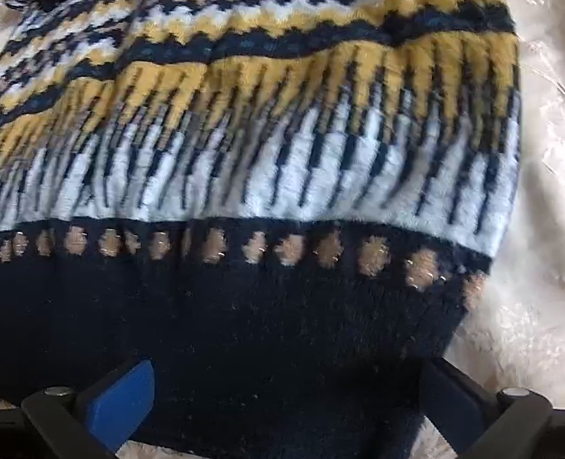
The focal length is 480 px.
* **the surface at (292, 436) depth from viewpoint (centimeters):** 15
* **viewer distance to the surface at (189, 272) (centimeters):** 18
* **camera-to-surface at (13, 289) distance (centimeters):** 20
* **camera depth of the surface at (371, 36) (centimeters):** 20
